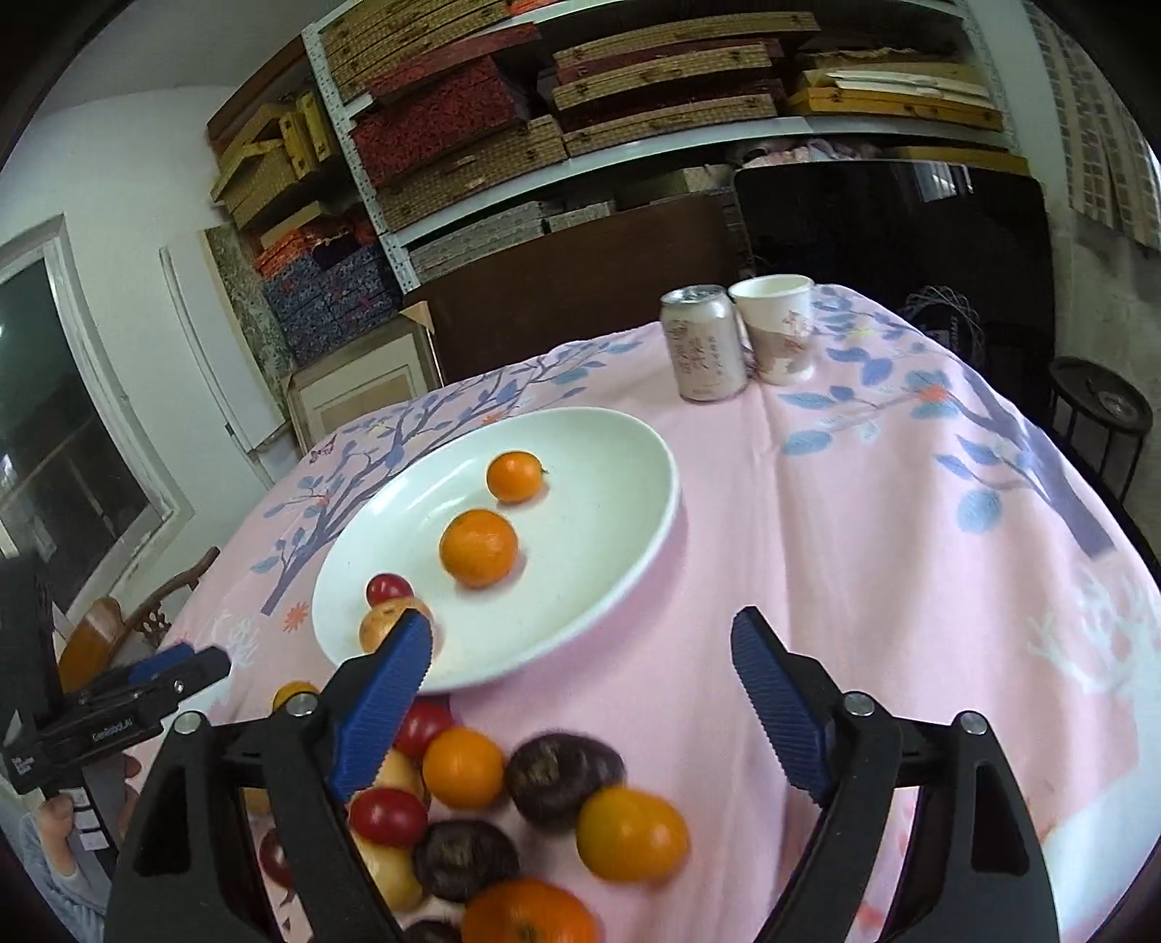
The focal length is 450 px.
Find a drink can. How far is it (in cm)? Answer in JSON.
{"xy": [699, 322], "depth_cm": 32.5}
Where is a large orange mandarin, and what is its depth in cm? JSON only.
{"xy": [477, 545], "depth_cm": 24.6}
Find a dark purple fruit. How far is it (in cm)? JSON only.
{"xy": [554, 771], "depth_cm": 14.8}
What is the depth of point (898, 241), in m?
0.72
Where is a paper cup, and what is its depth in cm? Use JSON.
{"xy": [776, 309], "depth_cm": 30.7}
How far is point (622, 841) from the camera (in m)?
0.11
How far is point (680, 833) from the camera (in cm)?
11.3
